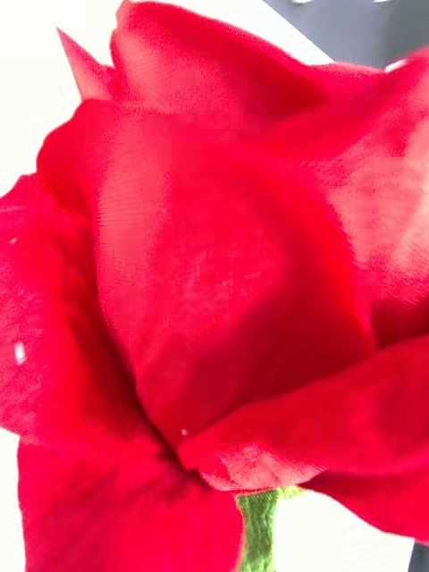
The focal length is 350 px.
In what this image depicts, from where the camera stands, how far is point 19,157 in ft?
0.62

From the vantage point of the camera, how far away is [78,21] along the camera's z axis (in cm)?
19.8

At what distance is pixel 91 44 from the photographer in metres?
0.20

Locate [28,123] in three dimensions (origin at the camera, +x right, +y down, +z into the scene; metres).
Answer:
(-0.100, -0.090, 0.191)

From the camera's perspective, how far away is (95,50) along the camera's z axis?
20.5 centimetres

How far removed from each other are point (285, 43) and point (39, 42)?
0.619 ft

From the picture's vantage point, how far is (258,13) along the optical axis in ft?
0.87

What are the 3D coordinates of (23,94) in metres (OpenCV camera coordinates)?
(-0.101, -0.105, 0.189)

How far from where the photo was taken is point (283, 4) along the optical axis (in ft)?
0.91

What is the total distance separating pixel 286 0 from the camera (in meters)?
0.28

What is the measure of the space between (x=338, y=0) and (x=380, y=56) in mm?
72

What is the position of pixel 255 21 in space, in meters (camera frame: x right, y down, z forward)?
(0.034, -0.201, 0.263)

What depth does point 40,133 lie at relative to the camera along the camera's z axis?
19.6 cm

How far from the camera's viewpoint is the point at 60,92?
19.8 cm
